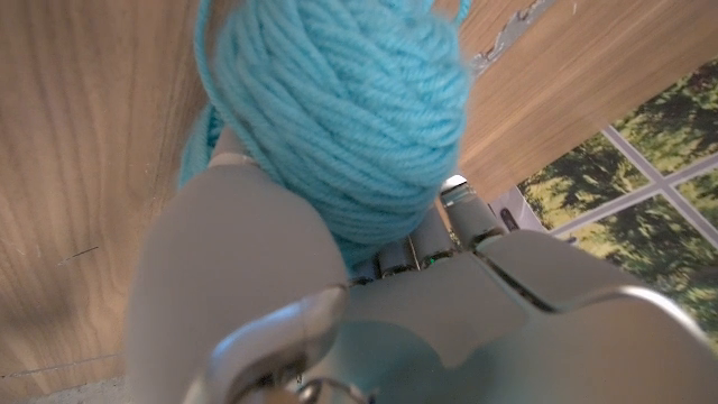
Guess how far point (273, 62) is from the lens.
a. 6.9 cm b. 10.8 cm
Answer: a
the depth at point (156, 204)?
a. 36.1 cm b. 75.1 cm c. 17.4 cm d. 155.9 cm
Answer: c
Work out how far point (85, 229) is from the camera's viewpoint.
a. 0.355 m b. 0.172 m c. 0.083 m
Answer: b
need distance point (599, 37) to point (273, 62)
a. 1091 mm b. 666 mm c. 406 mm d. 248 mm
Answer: d
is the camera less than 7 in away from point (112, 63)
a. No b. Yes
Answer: b
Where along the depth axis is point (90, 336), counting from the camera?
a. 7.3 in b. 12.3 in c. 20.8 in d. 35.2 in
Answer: b
